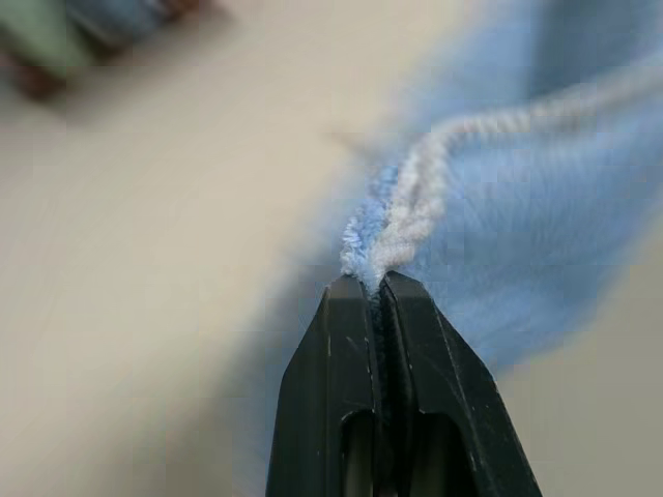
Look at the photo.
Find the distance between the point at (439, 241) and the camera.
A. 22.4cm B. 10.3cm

B

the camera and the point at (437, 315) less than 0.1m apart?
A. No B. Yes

B

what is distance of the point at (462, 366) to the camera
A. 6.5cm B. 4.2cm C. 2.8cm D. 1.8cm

A

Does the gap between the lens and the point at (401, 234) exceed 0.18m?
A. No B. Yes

A

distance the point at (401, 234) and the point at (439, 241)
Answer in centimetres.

1.2cm

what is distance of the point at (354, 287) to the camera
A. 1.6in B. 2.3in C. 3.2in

C

